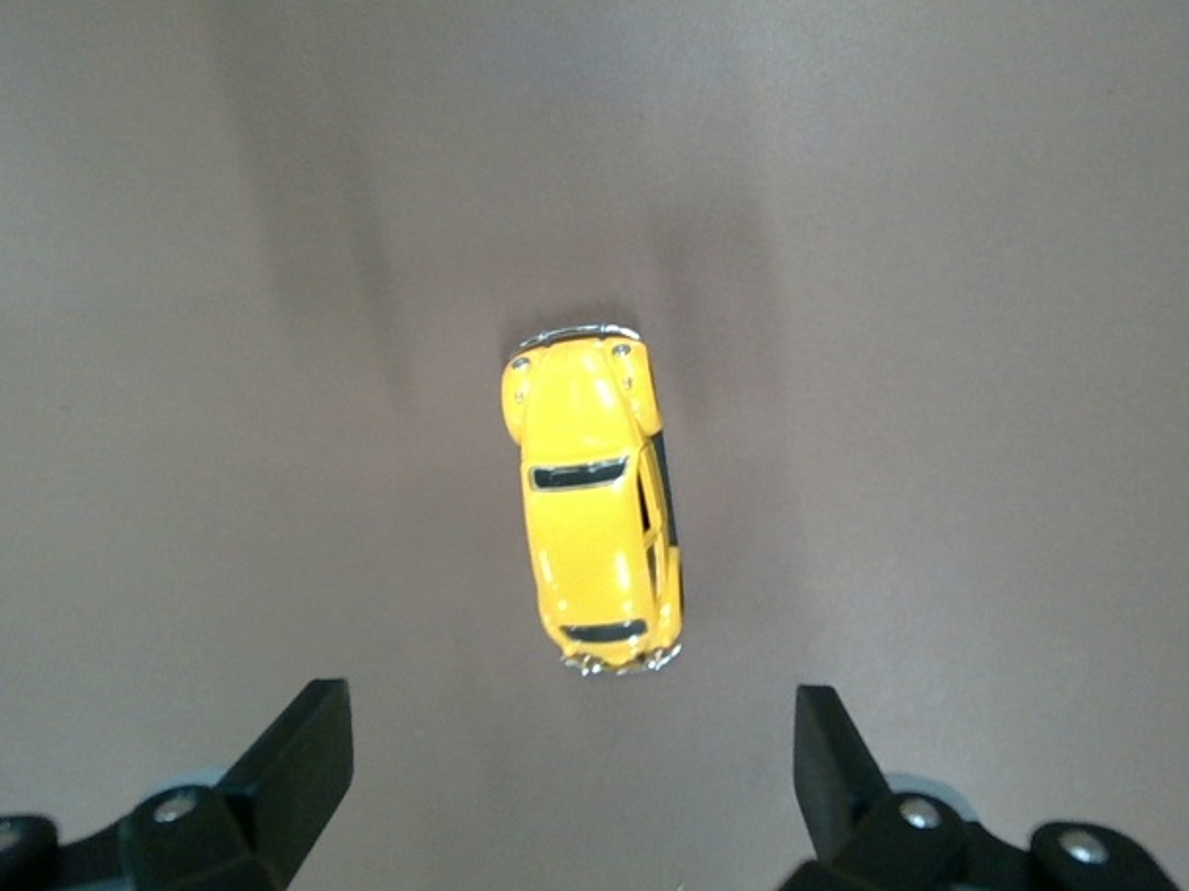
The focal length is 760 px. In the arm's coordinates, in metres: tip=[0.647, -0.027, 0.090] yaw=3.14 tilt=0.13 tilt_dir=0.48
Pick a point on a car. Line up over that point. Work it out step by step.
Car: at (582, 421)
Where the gripper would land: (613, 598)
Offset right in the image ≈ -0.009 m
Offset up in the image ≈ 0.050 m
Image right, in the arm's axes = (cos(yaw), sin(yaw)) = (cos(3.14), sin(3.14)) = (-1.000, 0.002)
Image up, in the arm's axes = (-sin(yaw), cos(yaw)) = (-0.002, -1.000)
Move = offset right × image right + offset up × image up = -0.009 × (-1.000, 0.002) + 0.050 × (-0.002, -1.000) = (0.009, -0.050) m
Goal = tip + move = (0.647, -0.027) + (0.009, -0.050) = (0.656, -0.077) m
Length of the move = √(0.009² + (-0.050)²) = 0.051 m
Lined up already (within 0.02 m)? 0.051 ≥ 0.02, so no
